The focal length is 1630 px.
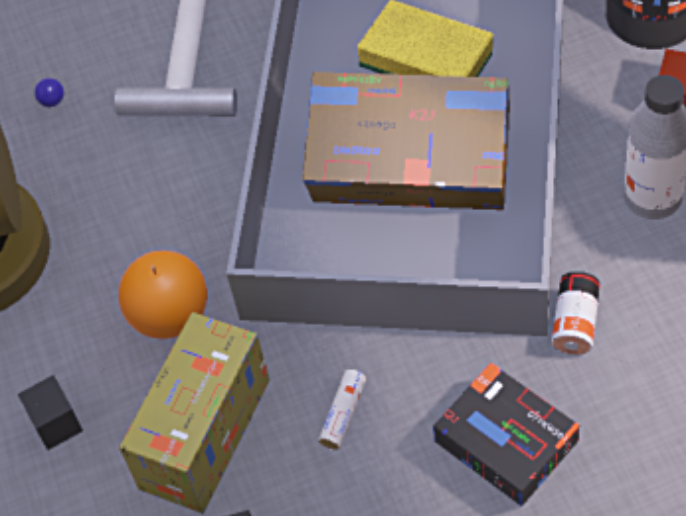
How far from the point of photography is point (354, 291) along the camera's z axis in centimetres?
132.6

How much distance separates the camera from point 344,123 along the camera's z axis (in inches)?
54.76

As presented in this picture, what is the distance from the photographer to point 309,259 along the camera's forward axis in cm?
141.1

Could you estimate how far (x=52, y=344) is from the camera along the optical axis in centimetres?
139.3

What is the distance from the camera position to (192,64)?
152.1 centimetres

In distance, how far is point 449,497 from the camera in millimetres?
1284

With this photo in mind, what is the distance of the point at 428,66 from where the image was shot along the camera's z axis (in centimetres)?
143.9

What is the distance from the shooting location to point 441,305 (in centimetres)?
132.9
